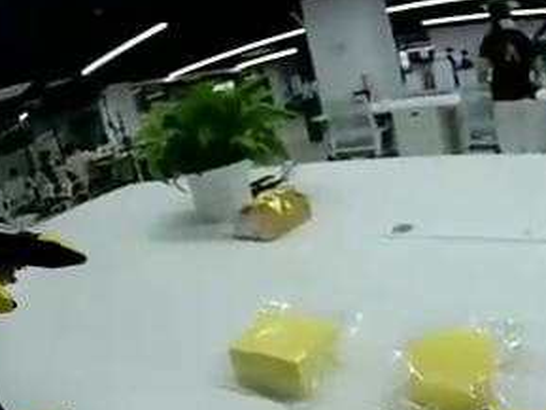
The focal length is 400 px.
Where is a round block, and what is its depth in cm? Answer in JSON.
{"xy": [450, 371], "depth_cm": 27.7}
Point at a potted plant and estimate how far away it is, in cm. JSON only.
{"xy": [210, 133], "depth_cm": 80.2}
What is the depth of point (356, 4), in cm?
481.3
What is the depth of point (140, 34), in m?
4.756
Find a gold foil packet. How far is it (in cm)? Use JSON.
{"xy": [274, 210], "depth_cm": 74.7}
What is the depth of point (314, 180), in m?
1.152
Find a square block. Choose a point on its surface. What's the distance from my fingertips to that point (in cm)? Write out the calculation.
Where the fingertips would meet: pixel (308, 405), depth ≈ 12.8 cm
Square block: pixel (280, 352), depth ≈ 34.9 cm
Ahead = object depth - fingertip depth = 34.9 - 12.8 = 22.1 cm
Right of the fingertips ≈ -0.6 cm
Down from the fingertips ≈ 4.3 cm
Total distance = sqrt(ahead^2 + right^2 + down^2) = sqrt(22.1^2 + (-0.6)^2 + 4.3^2) = 22.5 cm
